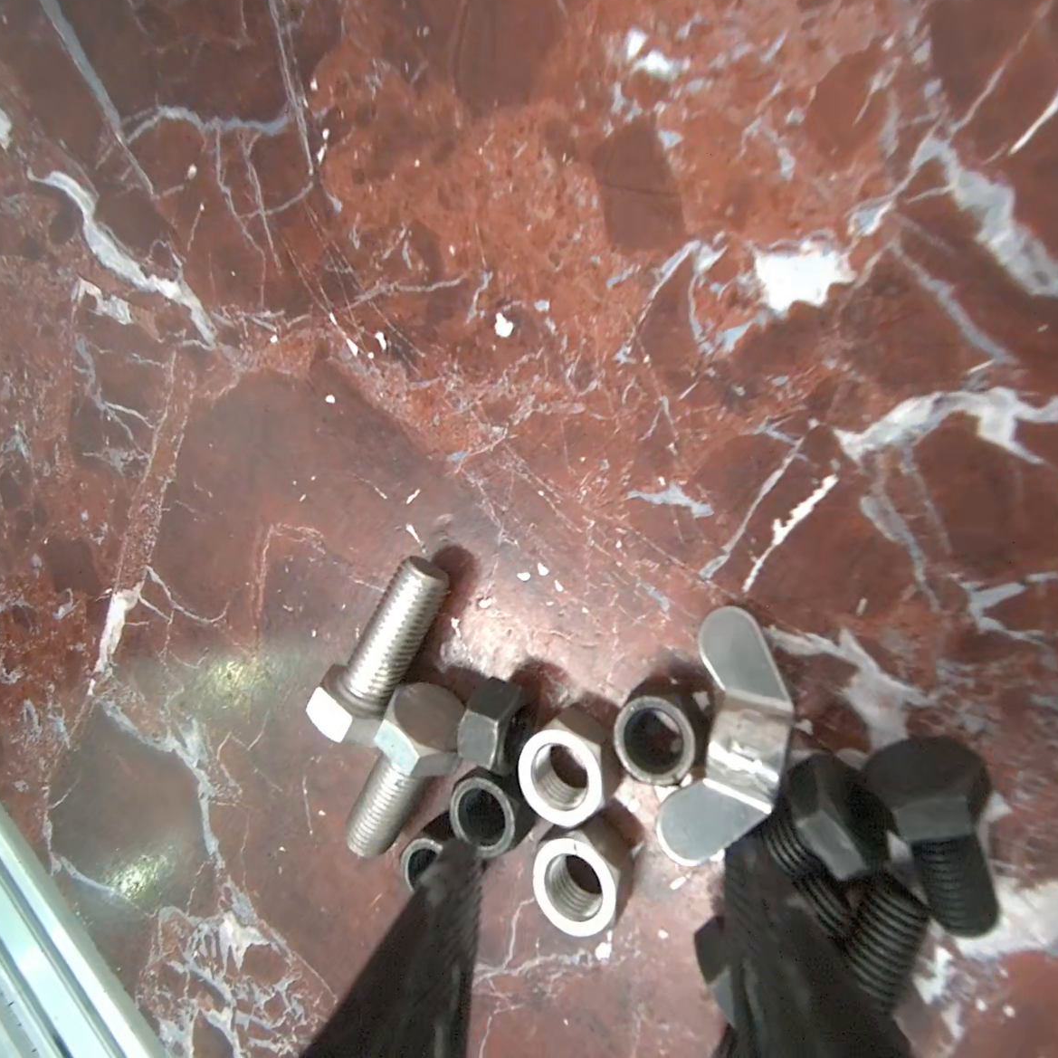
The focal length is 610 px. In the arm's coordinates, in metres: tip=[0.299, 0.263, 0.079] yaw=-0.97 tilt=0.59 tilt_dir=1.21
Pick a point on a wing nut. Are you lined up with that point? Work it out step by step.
Wing nut: at (737, 725)
Going straight down, the gripper lands at: (681, 750)
Offset right in the picture ≈ 0.014 m
Offset up in the picture ≈ 0.008 m
Picture right, in the arm's axes = (cos(yaw), sin(yaw)) = (cos(-0.97), sin(-0.97)) = (0.565, -0.825)
Picture up, in the arm's axes = (-sin(yaw), cos(yaw)) = (0.825, 0.565)
Move = offset right × picture right + offset up × picture up = 0.014 × (0.565, -0.825) + 0.008 × (0.825, 0.565) = (0.015, -0.007) m
Goal = tip + move = (0.299, 0.263) + (0.015, -0.007) = (0.314, 0.256) m
Distance to move = √(0.015² + (-0.007)²) = 0.017 m
Lined up (within 0.02 m)? 0.017 < 0.02, so yes
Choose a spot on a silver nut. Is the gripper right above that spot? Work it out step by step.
Silver nut: at (574, 883)
Going straight down, the gripper lands at: (681, 750)
Offset right in the picture ≈ -0.031 m
Offset up in the picture ≈ -0.040 m
Picture right, in the arm's axes = (cos(yaw), sin(yaw)) = (cos(-0.97), sin(-0.97)) = (0.565, -0.825)
Picture up, in the arm's axes = (-sin(yaw), cos(yaw)) = (0.825, 0.565)
Move = offset right × picture right + offset up × picture up = -0.031 × (0.565, -0.825) + (-0.040) × (0.825, 0.565) = (-0.051, 0.003) m
Goal = tip + move = (0.299, 0.263) + (-0.051, 0.003) = (0.248, 0.266) m
Distance to move = √((-0.051)² + 0.003²) = 0.051 m
Lined up (within 0.02 m)? 0.051 ≥ 0.02, so no
